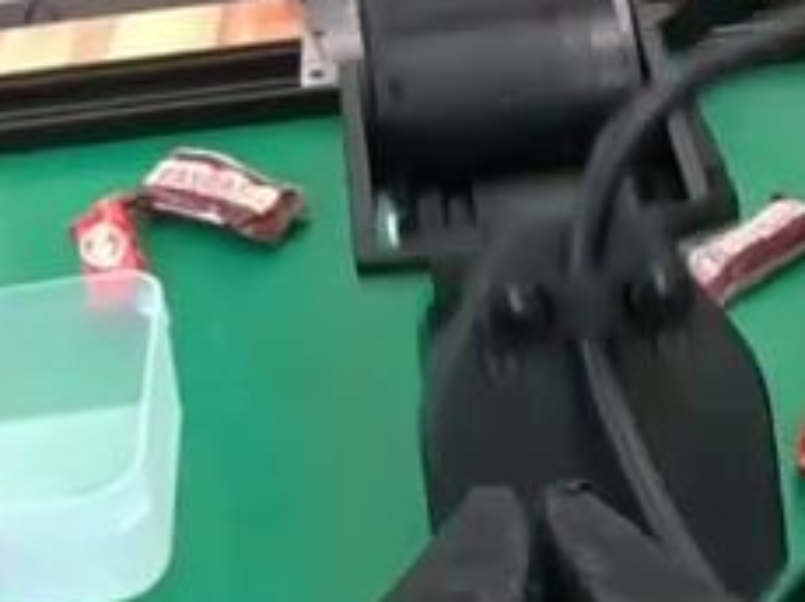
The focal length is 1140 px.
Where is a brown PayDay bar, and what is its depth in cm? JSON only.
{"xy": [201, 187], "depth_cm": 58.2}
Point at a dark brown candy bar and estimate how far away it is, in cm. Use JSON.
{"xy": [785, 232], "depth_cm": 51.6}
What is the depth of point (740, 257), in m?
0.51
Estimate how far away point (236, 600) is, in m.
0.41
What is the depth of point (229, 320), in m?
0.53
